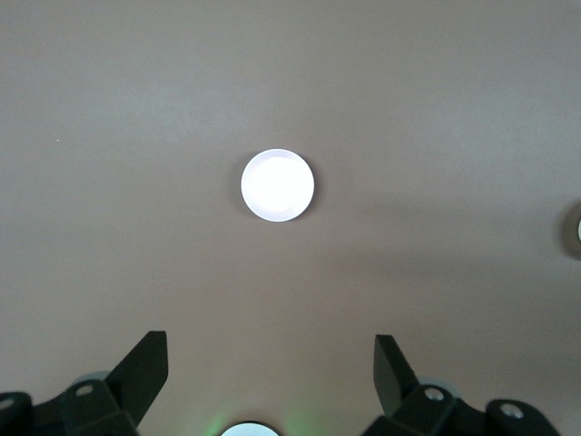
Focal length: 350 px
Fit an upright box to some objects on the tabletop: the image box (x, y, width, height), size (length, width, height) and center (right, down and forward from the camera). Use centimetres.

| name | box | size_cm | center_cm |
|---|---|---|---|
| white round disc | [241, 149, 73, 73] | [12.2, 12.0, 1.9] | [-2.3, -5.7, 61.8] |

